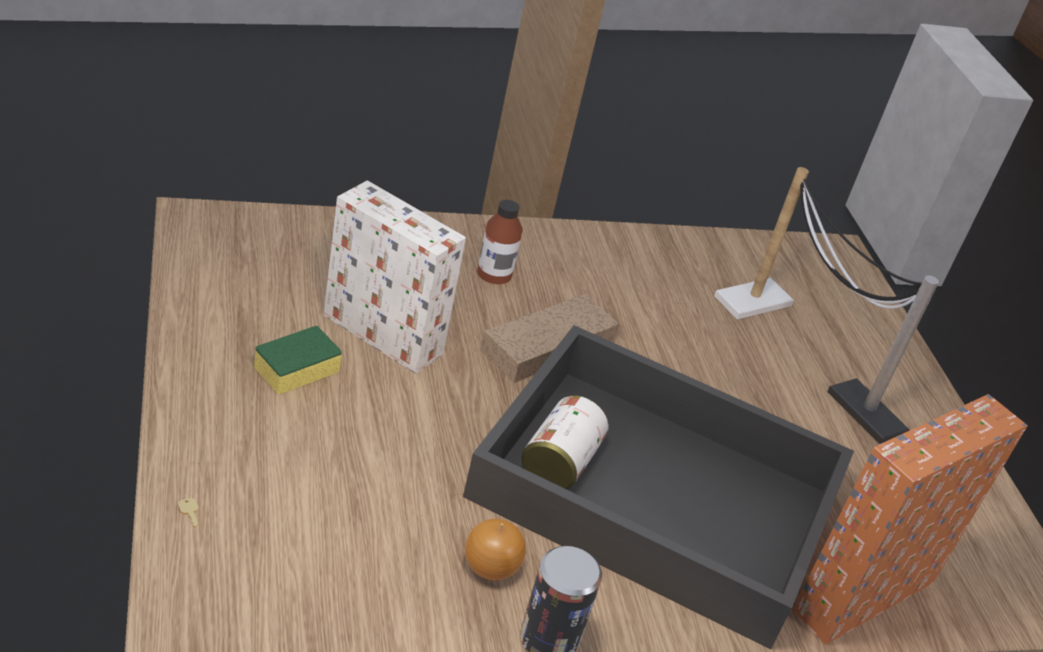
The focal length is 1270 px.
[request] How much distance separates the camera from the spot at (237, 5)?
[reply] 13.7 feet
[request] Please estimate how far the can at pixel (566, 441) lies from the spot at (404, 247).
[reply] 1.0 feet
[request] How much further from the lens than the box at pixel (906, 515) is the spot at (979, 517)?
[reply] 1.1 feet
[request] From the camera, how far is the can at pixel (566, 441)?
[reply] 5.0 feet
